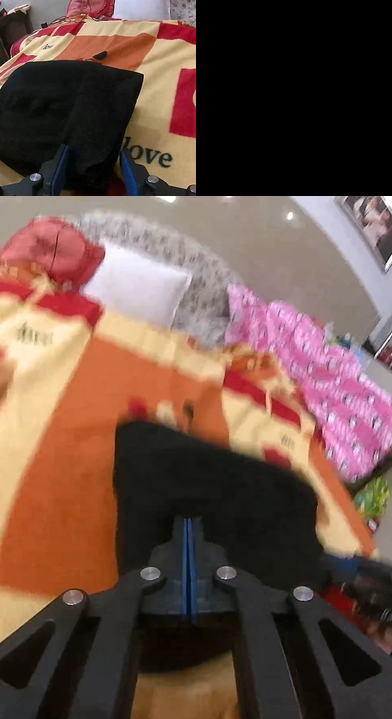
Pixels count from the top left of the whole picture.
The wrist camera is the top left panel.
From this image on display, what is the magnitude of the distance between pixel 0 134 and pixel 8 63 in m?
0.371

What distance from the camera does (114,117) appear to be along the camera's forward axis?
12.5 centimetres

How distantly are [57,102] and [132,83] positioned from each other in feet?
0.252

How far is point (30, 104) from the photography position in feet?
0.503

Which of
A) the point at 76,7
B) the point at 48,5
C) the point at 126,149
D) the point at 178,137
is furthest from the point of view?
the point at 48,5

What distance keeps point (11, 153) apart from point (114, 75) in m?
0.136

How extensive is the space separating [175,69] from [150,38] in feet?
0.388

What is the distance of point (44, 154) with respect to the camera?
0.120 m

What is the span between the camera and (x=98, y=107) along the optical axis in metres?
0.132

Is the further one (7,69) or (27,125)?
(7,69)

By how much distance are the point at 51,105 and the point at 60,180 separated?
0.084m

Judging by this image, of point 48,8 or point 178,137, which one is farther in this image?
point 48,8

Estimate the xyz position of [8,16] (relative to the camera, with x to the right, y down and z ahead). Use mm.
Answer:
(-1098, -1071, 1403)

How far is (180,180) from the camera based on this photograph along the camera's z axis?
104mm

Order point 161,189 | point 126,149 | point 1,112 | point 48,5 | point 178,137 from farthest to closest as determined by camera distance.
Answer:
point 48,5 → point 1,112 → point 178,137 → point 126,149 → point 161,189

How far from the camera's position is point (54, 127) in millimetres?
133

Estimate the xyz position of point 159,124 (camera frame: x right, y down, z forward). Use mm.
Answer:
(71, 29, 158)

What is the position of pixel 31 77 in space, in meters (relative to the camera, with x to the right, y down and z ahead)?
(-0.086, -0.029, 0.177)

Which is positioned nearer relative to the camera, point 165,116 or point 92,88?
point 92,88

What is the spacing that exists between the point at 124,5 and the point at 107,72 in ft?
2.764

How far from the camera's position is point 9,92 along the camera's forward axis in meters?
0.172

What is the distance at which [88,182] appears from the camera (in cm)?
10.0

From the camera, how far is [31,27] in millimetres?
1780
